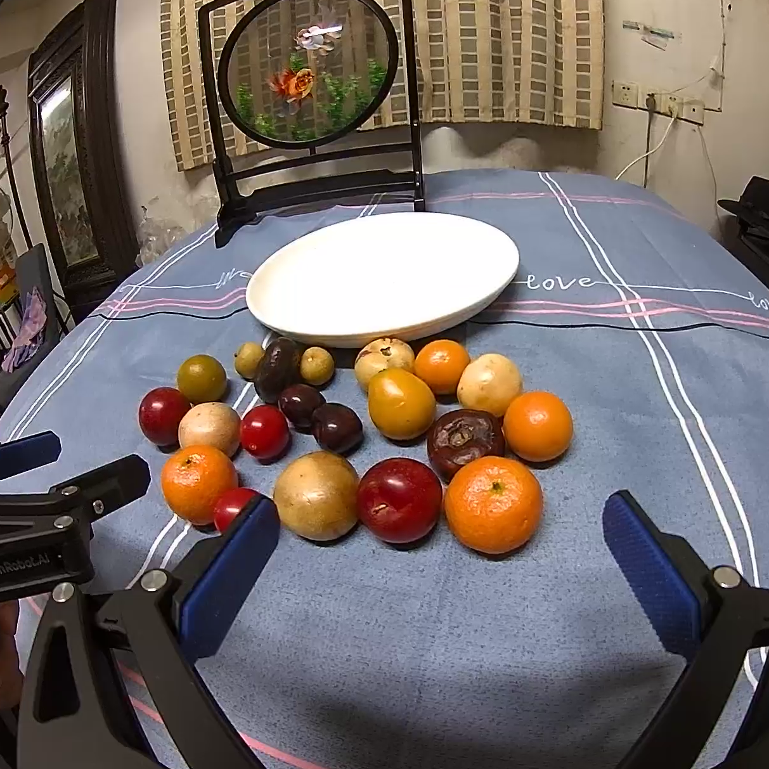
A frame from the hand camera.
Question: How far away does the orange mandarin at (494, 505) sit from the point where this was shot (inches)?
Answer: About 6 inches.

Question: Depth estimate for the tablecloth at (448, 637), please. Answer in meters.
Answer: About 0.14 meters.

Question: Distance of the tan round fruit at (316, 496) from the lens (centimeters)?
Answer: About 16 centimeters.

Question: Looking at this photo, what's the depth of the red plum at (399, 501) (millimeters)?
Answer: About 162 millimeters.

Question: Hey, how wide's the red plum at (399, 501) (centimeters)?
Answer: About 4 centimeters.

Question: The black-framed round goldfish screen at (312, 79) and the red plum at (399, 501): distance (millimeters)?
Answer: About 627 millimeters.

